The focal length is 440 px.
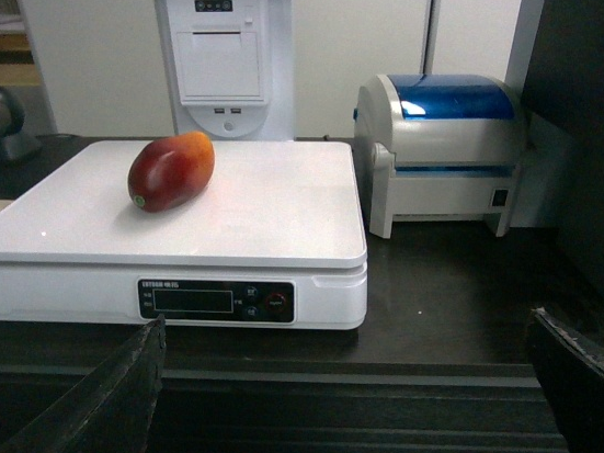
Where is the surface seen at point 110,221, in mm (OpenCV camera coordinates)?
(-179, -5, 414)

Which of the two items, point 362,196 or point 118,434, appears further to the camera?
point 362,196

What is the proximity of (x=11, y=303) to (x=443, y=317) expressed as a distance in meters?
0.395

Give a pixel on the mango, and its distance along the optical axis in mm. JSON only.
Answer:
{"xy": [169, 171], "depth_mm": 403}

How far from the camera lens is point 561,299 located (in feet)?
1.473

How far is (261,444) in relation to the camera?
425 mm

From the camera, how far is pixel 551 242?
1.770ft

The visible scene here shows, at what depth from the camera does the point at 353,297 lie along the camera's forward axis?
0.374m

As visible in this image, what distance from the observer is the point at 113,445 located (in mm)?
75

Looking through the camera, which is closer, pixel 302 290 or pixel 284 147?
pixel 302 290

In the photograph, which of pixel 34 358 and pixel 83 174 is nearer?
pixel 34 358

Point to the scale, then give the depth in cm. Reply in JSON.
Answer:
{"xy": [259, 213], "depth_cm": 42.6}

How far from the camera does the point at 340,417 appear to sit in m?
0.407

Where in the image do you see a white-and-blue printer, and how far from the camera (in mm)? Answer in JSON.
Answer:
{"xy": [445, 151], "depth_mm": 492}

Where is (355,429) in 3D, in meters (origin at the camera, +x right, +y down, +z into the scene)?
(0.051, 0.191, 0.413)

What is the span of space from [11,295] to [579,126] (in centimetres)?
51.9

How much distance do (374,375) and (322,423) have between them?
0.076 meters

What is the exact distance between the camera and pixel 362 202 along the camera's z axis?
587mm

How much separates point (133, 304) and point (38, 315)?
9.1cm

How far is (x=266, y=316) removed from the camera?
0.374m
